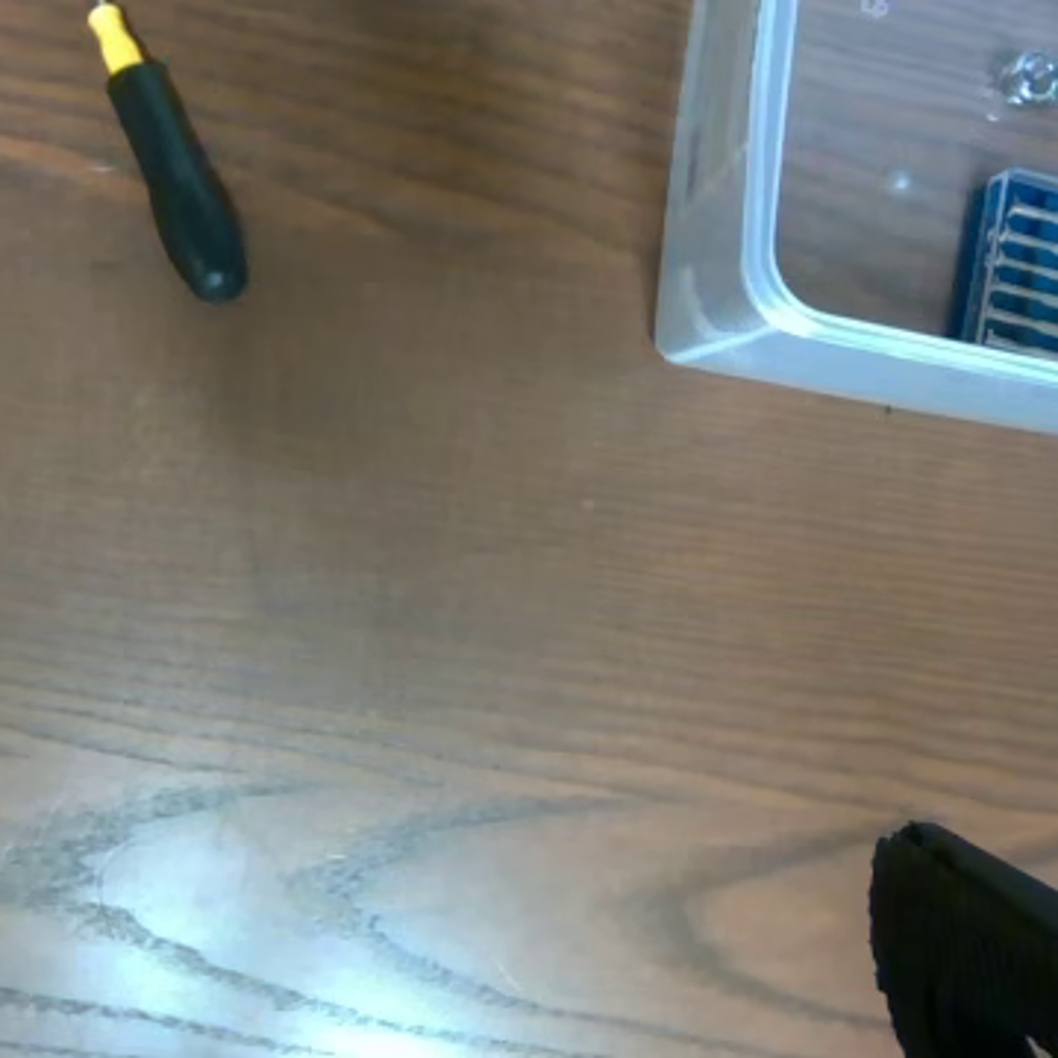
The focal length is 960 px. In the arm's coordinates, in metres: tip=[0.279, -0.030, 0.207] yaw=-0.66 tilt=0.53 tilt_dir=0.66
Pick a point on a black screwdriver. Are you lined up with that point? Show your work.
Black screwdriver: pixel (174, 160)
Spot straight below the gripper: (313, 674)
Gap right in the picture ~ -0.047 m
Gap up in the picture ~ 0.161 m
Picture right, in the arm's axes = (cos(yaw), sin(yaw)) = (cos(-0.66), sin(-0.66)) = (0.790, -0.613)
Picture up, in the arm's axes = (-sin(yaw), cos(yaw)) = (0.613, 0.790)
Move = gap right * picture right + gap up * picture up = -0.047 * (0.790, -0.613) + 0.161 * (0.613, 0.790) = (0.062, 0.156) m
Goal = tip + move = (0.279, -0.030) + (0.062, 0.156) = (0.341, 0.126) m
Length of the move = sqrt(0.062**2 + 0.156**2) = 0.168 m
Lined up (within 0.02 m)? 0.168 >= 0.02, so no
